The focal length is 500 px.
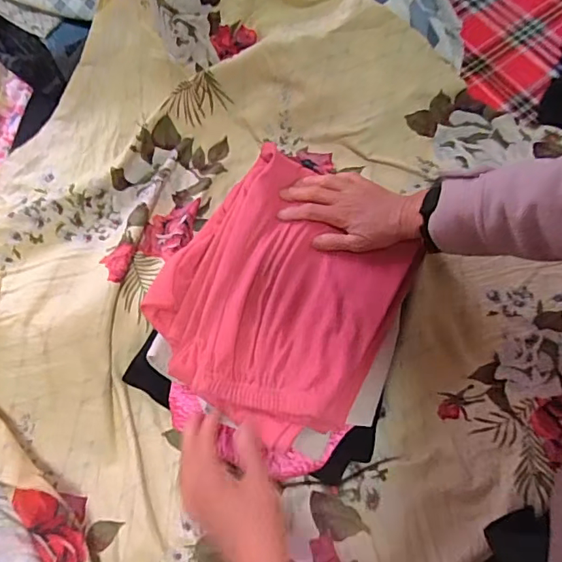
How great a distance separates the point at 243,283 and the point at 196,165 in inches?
8.99

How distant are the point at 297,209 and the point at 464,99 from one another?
0.362 metres

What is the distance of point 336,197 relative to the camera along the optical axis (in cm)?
58.8

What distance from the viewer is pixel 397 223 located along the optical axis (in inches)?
21.58

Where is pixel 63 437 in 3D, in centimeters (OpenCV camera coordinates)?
(-25.9, 18.6, 59.8)

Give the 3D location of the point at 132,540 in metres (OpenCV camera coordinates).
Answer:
(-0.167, 0.291, 0.568)

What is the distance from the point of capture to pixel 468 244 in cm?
51.0

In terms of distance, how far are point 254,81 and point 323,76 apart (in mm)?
98

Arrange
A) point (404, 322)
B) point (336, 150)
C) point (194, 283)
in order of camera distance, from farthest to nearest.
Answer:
1. point (336, 150)
2. point (404, 322)
3. point (194, 283)

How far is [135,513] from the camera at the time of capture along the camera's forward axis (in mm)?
579

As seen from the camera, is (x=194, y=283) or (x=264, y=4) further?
(x=264, y=4)

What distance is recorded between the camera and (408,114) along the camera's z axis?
0.728 metres

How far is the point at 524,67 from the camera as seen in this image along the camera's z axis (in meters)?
0.813

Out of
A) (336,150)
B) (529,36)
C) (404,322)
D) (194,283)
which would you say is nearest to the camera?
(194,283)

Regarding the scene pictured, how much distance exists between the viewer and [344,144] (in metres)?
0.731

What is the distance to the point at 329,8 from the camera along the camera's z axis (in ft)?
2.204

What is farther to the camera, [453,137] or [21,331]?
[453,137]

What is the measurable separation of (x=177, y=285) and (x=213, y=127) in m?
0.298

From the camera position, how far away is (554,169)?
43.9 cm

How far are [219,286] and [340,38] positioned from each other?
37.5 cm

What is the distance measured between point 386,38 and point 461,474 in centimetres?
56.3

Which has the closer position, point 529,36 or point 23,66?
point 23,66

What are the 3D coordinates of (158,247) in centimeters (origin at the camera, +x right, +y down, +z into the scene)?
(-16.2, -4.5, 66.3)
